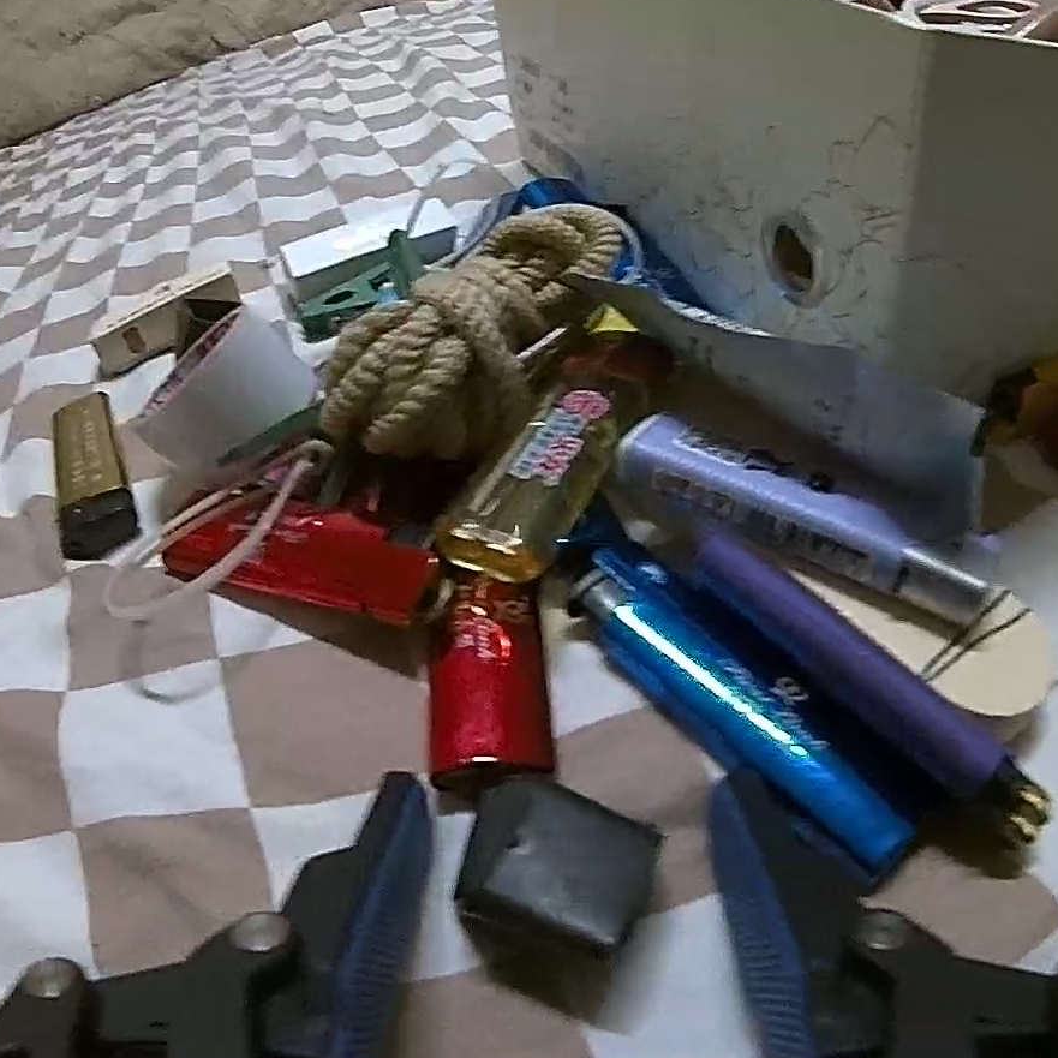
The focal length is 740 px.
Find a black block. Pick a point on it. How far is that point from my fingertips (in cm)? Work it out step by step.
Where the fingertips would meet: pixel (561, 795), depth ≈ 13.1 cm
Black block: pixel (556, 883), depth ≈ 9.7 cm
Forward = object depth - fingertip depth = 9.7 - 13.1 = -3.4 cm
Right of the fingertips ≈ -0.1 cm
Down from the fingertips ≈ 0.4 cm
Distance = sqrt(forward^2 + right^2 + down^2) = sqrt((-3.4)^2 + (-0.1)^2 + 0.4^2) = 3.4 cm
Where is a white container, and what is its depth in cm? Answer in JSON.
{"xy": [908, 178], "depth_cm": 11.0}
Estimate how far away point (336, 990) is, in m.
0.07
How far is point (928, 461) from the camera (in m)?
0.12
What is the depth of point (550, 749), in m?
0.12
